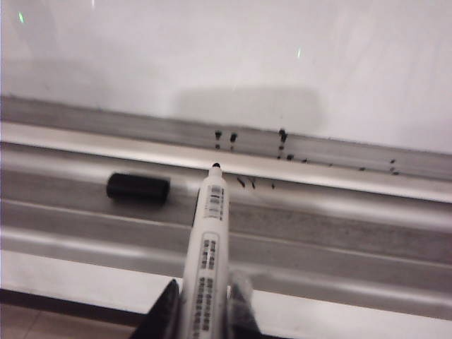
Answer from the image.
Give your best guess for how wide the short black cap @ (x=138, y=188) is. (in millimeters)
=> Roughly 17 mm.
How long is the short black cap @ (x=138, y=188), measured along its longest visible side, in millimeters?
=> Estimated 36 mm.
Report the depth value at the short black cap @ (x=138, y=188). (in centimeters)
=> Close to 18.1 cm.
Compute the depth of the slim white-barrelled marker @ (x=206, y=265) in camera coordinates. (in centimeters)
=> It's roughly 10.4 cm from the lens.
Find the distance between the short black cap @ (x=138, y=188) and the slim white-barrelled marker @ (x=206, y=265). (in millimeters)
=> Straight line: 91 mm.
